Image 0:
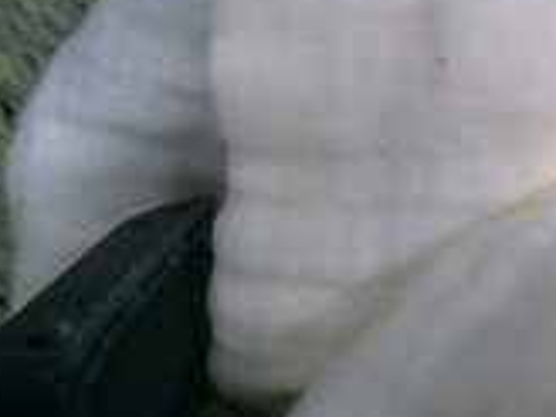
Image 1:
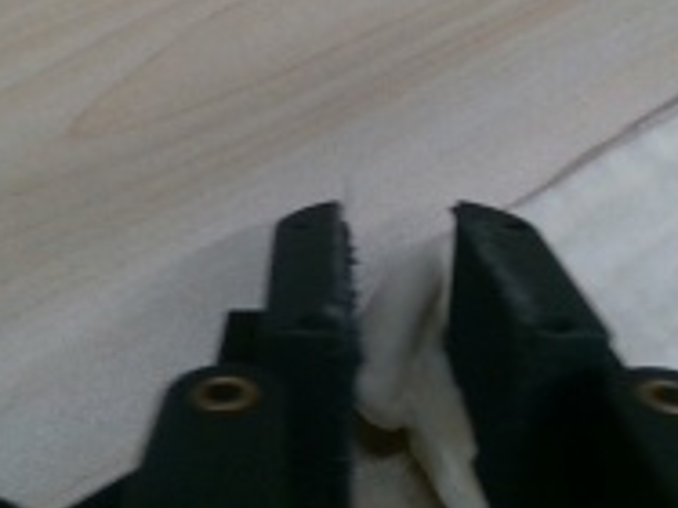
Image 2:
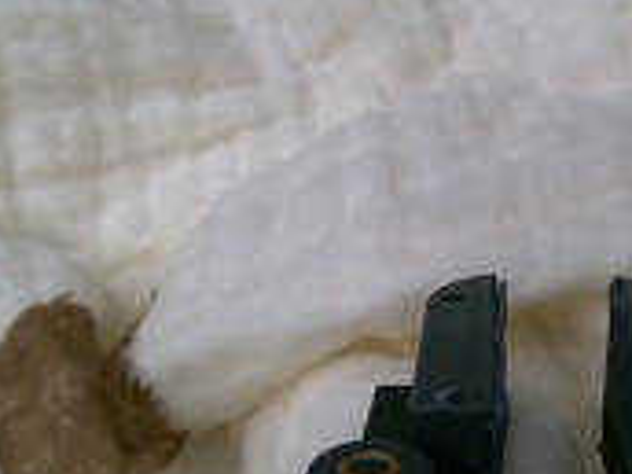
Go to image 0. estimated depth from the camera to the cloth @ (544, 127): 8 centimeters
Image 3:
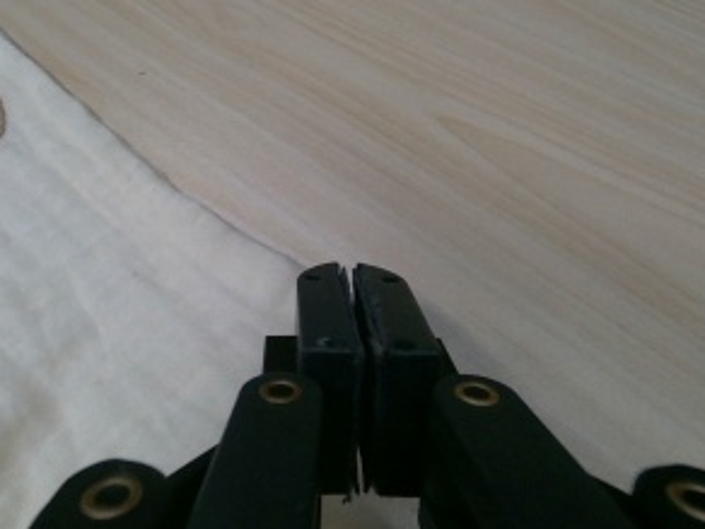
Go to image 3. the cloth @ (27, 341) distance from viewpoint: 11 centimeters
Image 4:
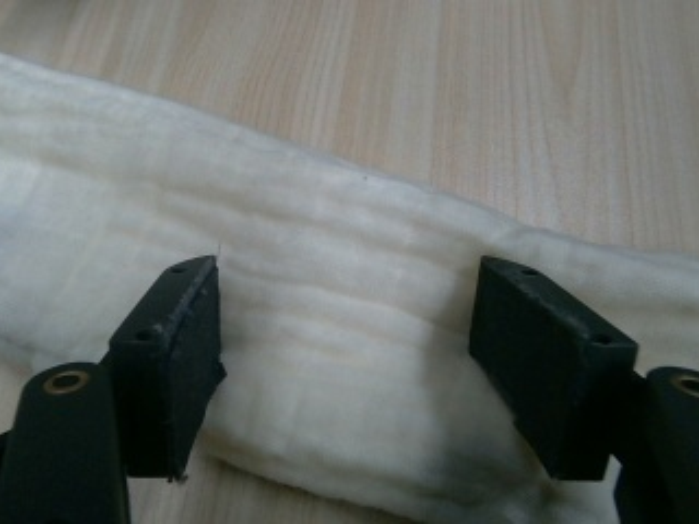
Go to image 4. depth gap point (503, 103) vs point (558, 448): 7 centimeters
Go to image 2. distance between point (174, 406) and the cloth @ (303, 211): 3 centimeters
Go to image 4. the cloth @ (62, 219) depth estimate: 10 centimeters
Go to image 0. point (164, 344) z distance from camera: 8 centimeters
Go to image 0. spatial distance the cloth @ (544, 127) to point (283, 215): 3 centimeters
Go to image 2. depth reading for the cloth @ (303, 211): 12 centimeters
